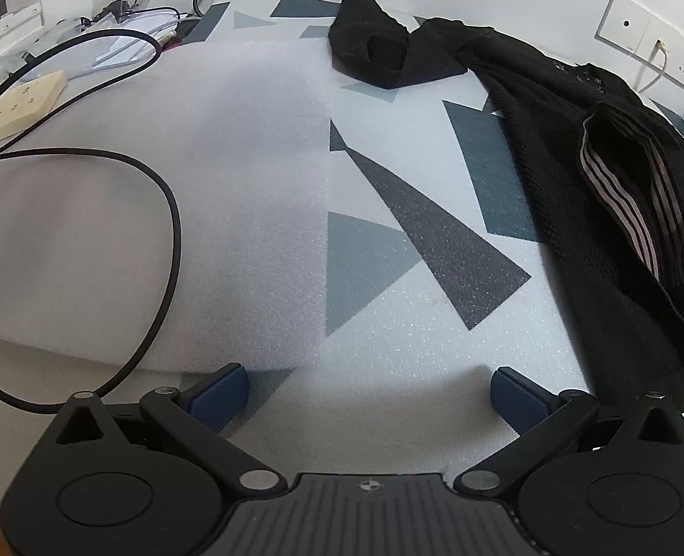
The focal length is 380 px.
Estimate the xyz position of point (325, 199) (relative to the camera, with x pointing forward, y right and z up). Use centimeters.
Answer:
(20.6, -0.9, 4.3)

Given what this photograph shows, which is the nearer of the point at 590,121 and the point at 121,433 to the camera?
the point at 121,433

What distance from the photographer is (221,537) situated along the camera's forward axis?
1.78 inches

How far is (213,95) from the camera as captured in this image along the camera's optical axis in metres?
0.265

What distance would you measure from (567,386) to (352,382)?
0.344 ft

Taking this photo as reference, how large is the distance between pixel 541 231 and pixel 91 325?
9.99 inches

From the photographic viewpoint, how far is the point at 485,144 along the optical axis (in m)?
0.258

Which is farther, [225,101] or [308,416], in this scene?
[225,101]

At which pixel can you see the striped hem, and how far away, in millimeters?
[627, 207], 189 millimeters

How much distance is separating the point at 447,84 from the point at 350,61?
0.094 m

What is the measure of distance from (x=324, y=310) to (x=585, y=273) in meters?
0.153

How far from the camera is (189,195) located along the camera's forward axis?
0.653 feet

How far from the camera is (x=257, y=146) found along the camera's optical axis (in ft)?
0.748

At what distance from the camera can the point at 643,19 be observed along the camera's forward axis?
0.361m

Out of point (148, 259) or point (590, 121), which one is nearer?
point (148, 259)

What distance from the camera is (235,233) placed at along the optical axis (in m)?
0.186

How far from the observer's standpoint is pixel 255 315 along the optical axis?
0.530 ft

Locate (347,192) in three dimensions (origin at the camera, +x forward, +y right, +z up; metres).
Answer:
(0.211, 0.003, 0.049)
